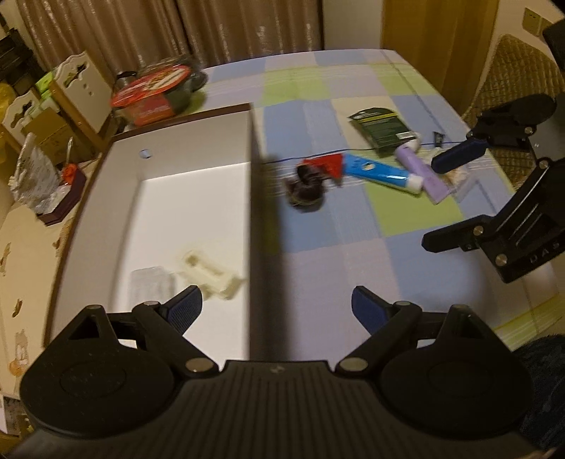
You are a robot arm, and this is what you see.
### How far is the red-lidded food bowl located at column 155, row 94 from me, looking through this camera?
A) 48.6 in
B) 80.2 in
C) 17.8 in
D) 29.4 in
C)

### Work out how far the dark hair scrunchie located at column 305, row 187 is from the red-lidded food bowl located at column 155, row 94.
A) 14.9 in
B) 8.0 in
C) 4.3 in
A)

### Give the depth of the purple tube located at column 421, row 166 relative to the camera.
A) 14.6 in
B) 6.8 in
A)

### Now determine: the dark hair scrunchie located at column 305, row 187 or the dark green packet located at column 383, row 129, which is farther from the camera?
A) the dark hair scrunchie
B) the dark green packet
B)

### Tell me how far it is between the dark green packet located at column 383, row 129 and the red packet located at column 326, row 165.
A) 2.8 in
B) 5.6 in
B)

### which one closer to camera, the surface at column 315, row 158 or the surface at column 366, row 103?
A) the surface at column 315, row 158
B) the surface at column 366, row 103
A)

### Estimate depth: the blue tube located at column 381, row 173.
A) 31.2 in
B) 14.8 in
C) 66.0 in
B)

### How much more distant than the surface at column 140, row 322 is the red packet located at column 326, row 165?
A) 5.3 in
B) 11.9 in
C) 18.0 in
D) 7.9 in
B)

